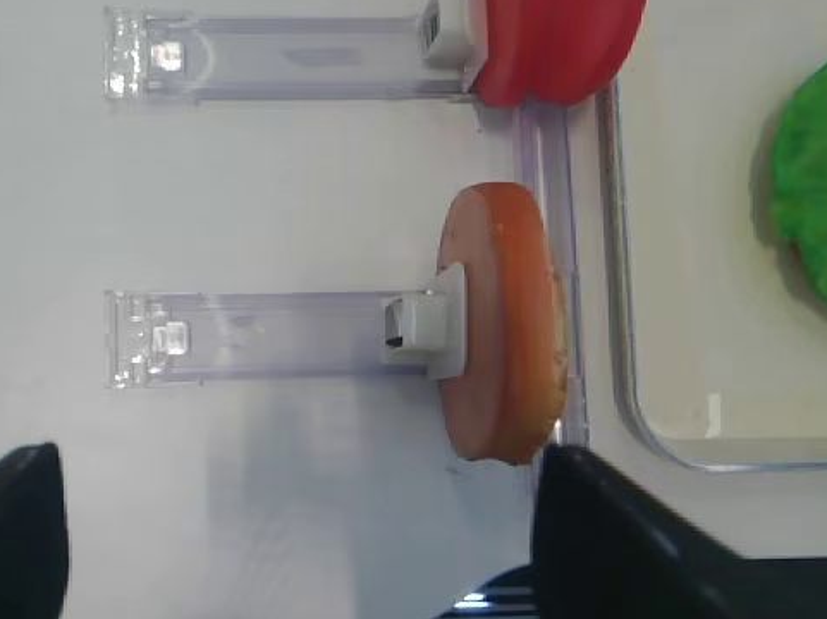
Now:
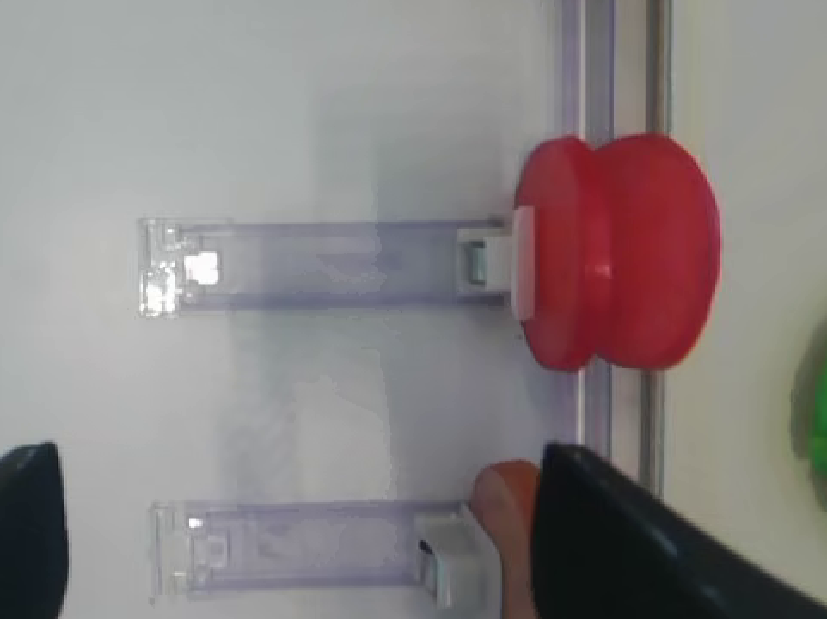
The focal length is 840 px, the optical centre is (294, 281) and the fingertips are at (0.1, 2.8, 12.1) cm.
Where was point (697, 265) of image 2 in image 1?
out of view
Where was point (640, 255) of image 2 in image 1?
out of view
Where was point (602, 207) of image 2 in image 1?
out of view
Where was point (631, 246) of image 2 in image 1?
out of view
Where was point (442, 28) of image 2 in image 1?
out of view
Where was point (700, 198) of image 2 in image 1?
out of view
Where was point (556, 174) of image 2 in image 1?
out of view
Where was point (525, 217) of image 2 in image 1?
out of view
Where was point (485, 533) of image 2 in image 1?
[451, 265]
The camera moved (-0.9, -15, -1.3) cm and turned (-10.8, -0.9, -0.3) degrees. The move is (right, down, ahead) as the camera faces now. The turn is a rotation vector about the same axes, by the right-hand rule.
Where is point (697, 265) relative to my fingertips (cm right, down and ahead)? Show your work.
Match in image 1: out of view, so can't triangulate
Depth ~ 26.0 cm
Right of the camera ~ 12.3 cm
Down from the camera ~ -0.5 cm
From the fingertips = (right, down, depth) - fingertips = (12.3, -0.5, 26.0) - (0.1, 2.8, 12.1) = (12.2, -3.3, 13.9) cm
Between the fingers? no
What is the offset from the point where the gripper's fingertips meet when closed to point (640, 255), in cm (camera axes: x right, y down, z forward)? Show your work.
Match in image 1: out of view, so can't triangulate
Depth ~ 27.0 cm
Right of the camera = (x - centre x) * depth / focal length = (640 - 294) * 27.0 / 840 = 11.1 cm
Down from the camera = (y - centre y) * depth / focal length = (255 - 281) * 27.0 / 840 = -0.8 cm
From the fingertips = (right, down, depth) - fingertips = (11.1, -0.8, 27.0) - (0.1, 2.8, 12.1) = (11.0, -3.6, 14.9) cm
Between the fingers? no
